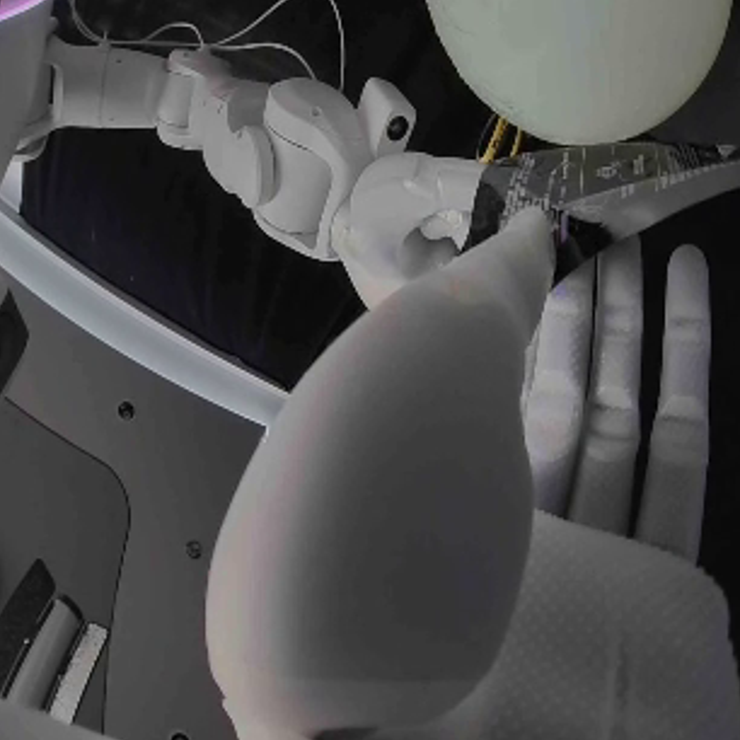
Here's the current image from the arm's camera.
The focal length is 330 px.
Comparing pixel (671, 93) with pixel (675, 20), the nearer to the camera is pixel (675, 20).
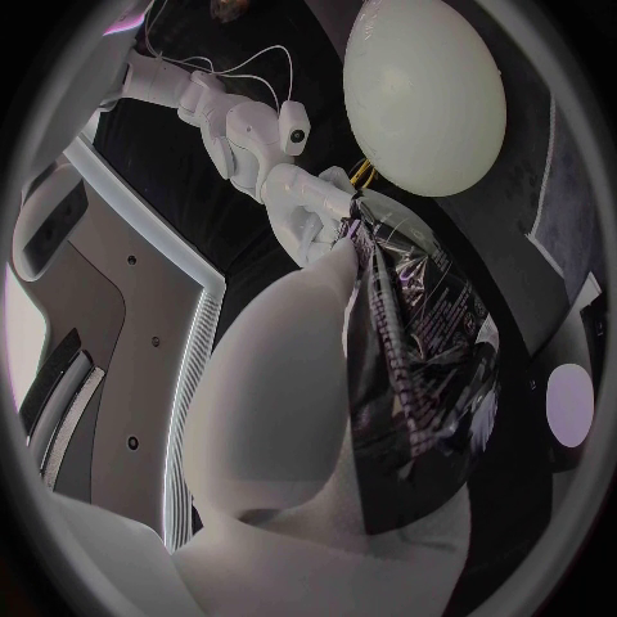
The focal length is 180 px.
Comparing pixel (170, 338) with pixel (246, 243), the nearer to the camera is pixel (170, 338).
